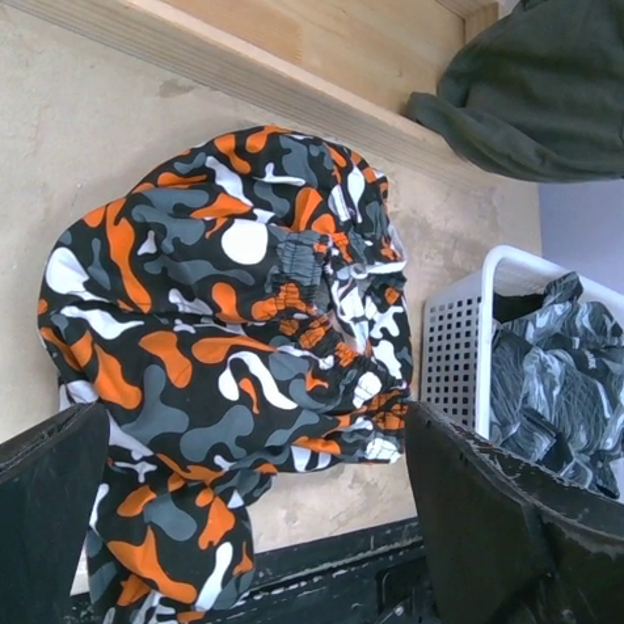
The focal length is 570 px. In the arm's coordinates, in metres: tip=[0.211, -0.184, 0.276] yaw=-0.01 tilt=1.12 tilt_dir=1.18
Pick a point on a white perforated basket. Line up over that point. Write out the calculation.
White perforated basket: pixel (458, 328)
Where the gripper would land: (14, 410)
Offset right in the image ≈ 0.376 m
Offset up in the image ≈ 0.081 m
Image right, in the arm's axes = (cos(yaw), sin(yaw)) = (cos(-0.01), sin(-0.01)) = (1.000, -0.010)
Image up, in the arm's axes = (-sin(yaw), cos(yaw)) = (0.010, 1.000)
Move = offset right * image right + offset up * image up = 0.376 * (1.000, -0.010) + 0.081 * (0.010, 1.000) = (0.377, 0.077) m
Goal = tip + move = (0.211, -0.184) + (0.377, 0.077) = (0.588, -0.107) m
Length of the move = sqrt(0.377^2 + 0.077^2) = 0.385 m
Lined up before the move (within 0.02 m)? 0.385 >= 0.02, so no
